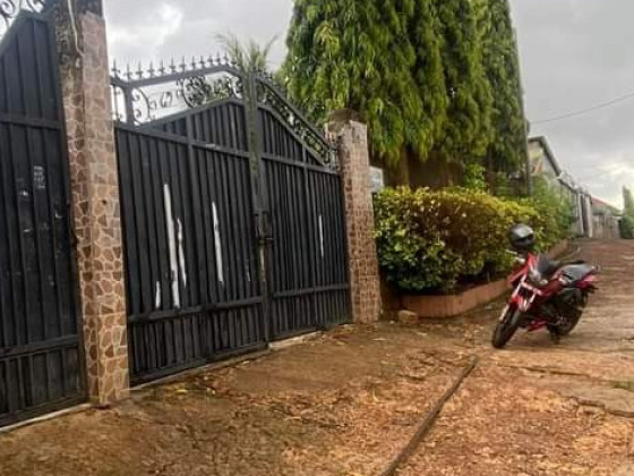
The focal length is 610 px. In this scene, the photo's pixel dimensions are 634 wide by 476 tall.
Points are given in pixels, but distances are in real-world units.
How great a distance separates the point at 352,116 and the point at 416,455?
5373mm

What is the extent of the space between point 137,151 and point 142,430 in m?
2.18

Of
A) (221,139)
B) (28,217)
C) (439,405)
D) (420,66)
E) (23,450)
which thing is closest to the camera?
(23,450)

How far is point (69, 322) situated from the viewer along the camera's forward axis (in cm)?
392

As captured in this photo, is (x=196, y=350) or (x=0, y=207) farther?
(x=196, y=350)

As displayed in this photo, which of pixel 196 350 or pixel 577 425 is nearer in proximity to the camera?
pixel 577 425

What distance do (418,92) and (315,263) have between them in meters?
5.24

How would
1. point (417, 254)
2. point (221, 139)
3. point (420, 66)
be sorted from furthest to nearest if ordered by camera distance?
1. point (420, 66)
2. point (417, 254)
3. point (221, 139)

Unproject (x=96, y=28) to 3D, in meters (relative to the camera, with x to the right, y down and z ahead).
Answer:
(-1.58, -1.49, 4.23)

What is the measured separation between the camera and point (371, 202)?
8.48m

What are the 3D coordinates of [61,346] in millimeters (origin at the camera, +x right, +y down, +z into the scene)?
(-1684, 708, 3848)

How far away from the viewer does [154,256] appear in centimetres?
477

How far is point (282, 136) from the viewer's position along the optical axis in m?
6.81

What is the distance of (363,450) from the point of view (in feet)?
12.0

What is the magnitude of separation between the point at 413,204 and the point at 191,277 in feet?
13.8

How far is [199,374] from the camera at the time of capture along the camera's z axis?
500cm

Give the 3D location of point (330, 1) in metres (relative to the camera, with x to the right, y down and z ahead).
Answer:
(0.16, -3.97, 10.36)

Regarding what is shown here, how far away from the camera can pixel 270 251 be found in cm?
626

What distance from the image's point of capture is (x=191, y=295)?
5.12 meters

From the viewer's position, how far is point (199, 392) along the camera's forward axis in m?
4.52

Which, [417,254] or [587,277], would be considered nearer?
[587,277]

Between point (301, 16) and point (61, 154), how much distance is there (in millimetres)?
7488

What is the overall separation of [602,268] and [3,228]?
580 inches
